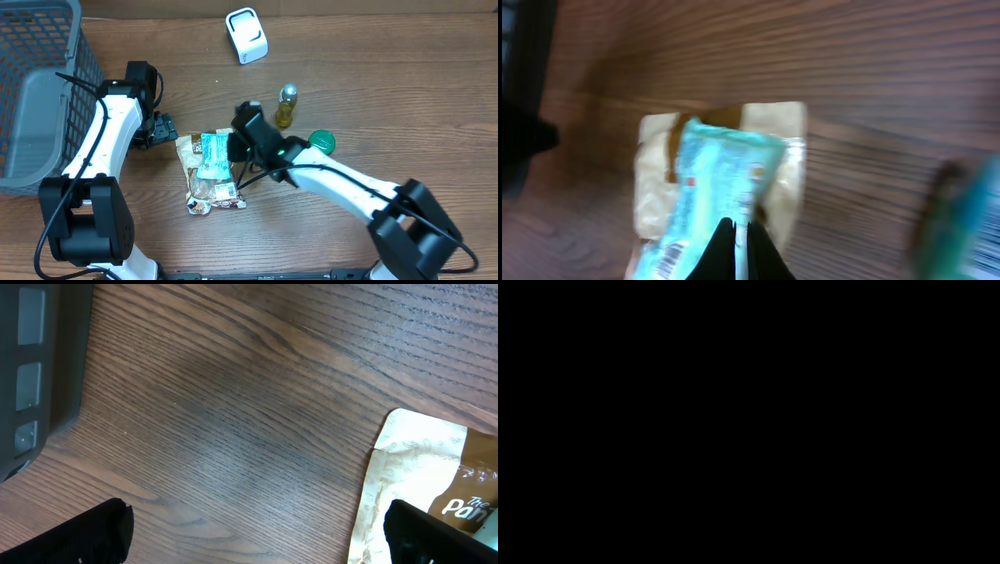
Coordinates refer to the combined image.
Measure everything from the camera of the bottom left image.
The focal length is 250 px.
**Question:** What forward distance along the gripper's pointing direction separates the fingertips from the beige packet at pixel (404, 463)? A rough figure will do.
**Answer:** Close to 2 inches.

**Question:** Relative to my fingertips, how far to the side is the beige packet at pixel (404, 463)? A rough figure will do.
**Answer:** It's 4 inches right.

